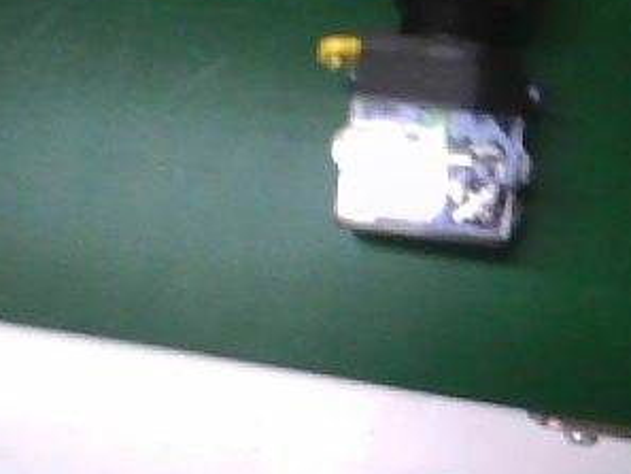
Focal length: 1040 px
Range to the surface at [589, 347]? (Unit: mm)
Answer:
212
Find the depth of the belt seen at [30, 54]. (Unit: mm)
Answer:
234
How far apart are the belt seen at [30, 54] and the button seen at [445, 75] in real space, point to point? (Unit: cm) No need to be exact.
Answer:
9
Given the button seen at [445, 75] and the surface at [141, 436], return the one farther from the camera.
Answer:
surface at [141, 436]
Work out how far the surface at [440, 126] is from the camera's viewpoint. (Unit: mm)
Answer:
201
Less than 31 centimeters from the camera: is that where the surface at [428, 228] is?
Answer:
yes
